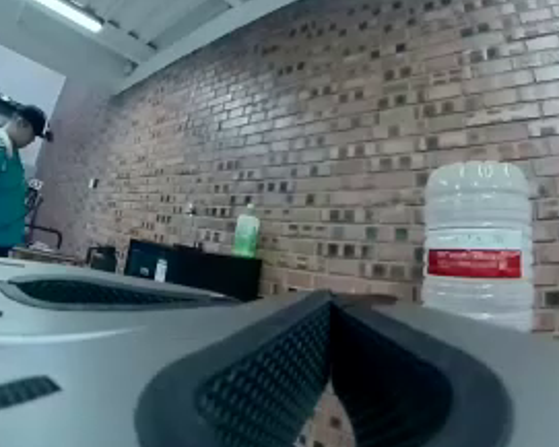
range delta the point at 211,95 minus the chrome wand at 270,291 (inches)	chrome wand not visible
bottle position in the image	475,246
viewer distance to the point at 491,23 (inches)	30
